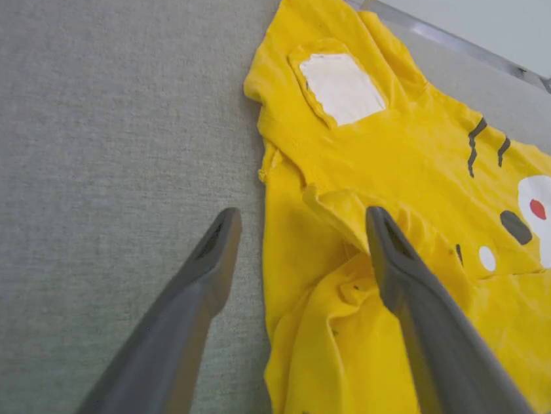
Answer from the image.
Determine whether the spot at pixel 99,280 is located at a distance greater than 30 centimeters from the camera.
No.
How far back from the lens is the spot at pixel 30,313 in centimeters? Tell me briefly.
About 11.6 centimeters.
The spot at pixel 304,323 to the spot at pixel 373,374, how far in centimeters? Tell me briefly.
~3.9 centimeters
In this picture, how far from the camera is the spot at pixel 348,283 in centimeters? Tell me briefly.
Looks like 13.4 centimeters.
What's the camera's distance to the spot at pixel 373,374 in centimeters? Tell me briefly.
Looks like 13.2 centimeters.
depth from camera for the spot at pixel 308,336
Measure in centimeters. Tell me briefly.
Looks like 12.1 centimeters.
